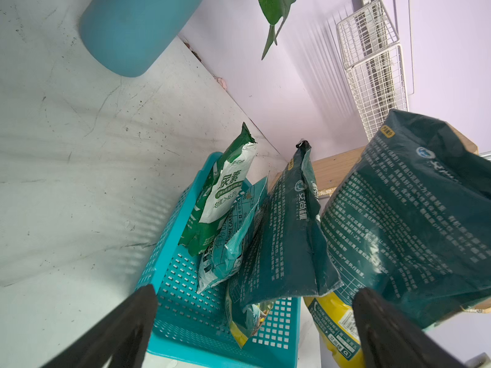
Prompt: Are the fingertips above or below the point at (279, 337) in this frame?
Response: above

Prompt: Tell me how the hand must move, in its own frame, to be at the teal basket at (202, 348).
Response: left 0.069 meters, down 0.201 meters and forward 0.080 meters

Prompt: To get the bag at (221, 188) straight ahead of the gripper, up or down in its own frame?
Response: down

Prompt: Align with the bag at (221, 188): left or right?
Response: left

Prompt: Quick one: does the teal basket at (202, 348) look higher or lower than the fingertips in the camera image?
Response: lower

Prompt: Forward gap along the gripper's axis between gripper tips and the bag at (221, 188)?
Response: approx. 0.185 meters

